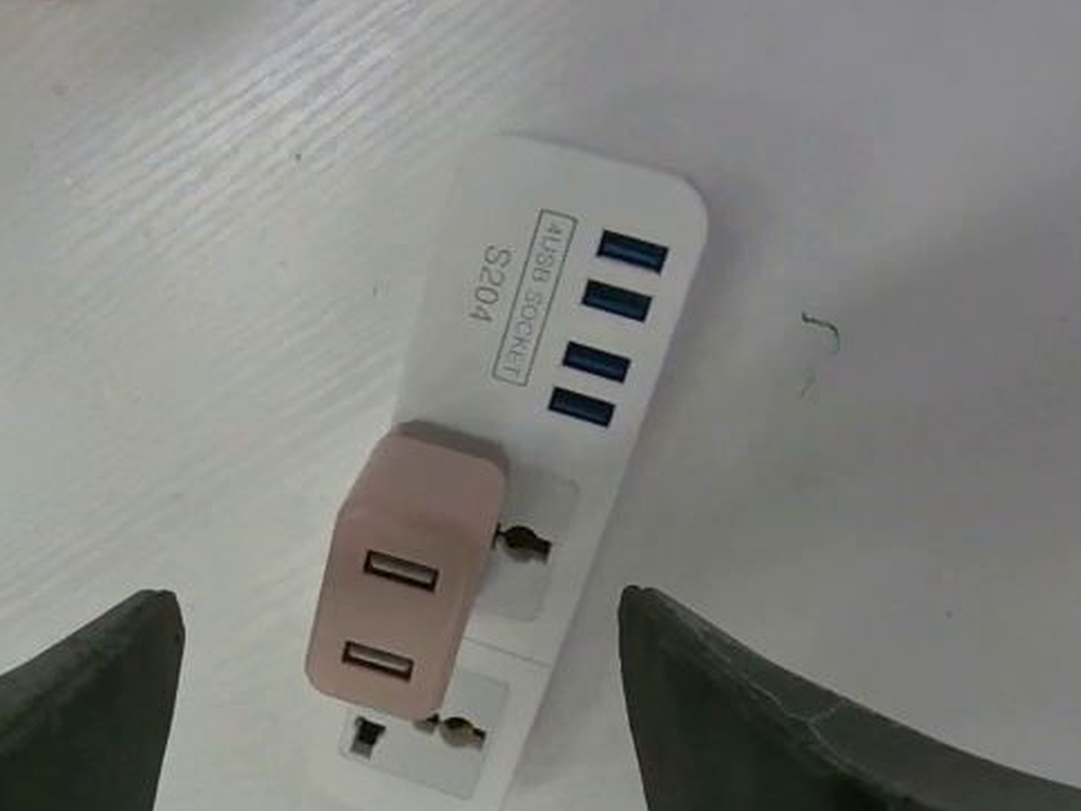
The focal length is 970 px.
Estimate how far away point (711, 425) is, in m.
0.216
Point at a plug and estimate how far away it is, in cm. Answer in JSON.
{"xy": [418, 517], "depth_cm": 15.8}
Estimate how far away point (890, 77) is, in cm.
18.6
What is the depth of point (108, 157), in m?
0.226
